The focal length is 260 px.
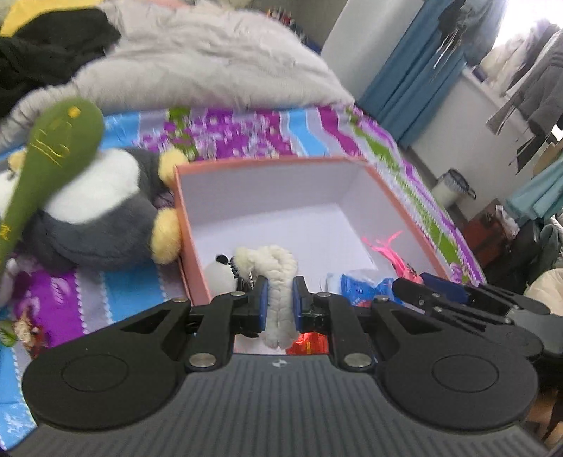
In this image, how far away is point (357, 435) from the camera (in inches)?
1.37

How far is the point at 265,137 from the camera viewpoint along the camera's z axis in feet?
1.749

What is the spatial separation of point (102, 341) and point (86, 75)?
0.523m

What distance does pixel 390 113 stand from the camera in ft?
6.550

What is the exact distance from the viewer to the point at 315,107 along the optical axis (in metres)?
0.682

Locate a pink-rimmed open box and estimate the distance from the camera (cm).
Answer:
[271, 162], 34.0 cm

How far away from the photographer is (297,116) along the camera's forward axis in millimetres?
615

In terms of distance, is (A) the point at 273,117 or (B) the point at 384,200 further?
(A) the point at 273,117

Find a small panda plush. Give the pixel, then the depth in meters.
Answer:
(220, 272), 0.284 meters

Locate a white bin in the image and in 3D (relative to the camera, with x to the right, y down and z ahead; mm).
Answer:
[452,186], at (1318, -265, 1696)

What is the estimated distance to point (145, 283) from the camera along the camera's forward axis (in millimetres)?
296

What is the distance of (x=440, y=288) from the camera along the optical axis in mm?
212

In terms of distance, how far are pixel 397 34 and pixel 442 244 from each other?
6.597 ft

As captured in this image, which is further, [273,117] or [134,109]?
[273,117]

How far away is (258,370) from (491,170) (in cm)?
231.1

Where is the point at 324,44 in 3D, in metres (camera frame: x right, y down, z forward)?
(0.301, -1.222, 1.503)

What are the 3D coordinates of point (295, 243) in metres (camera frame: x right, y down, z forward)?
(0.023, 0.035, 0.417)

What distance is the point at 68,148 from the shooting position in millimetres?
204

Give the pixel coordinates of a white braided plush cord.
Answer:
[280,281]

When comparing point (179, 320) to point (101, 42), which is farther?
point (101, 42)

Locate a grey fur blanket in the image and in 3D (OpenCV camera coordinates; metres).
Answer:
[211,60], at (-0.159, -0.373, 0.513)

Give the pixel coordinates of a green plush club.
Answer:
(46, 158)

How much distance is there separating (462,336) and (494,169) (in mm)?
2263
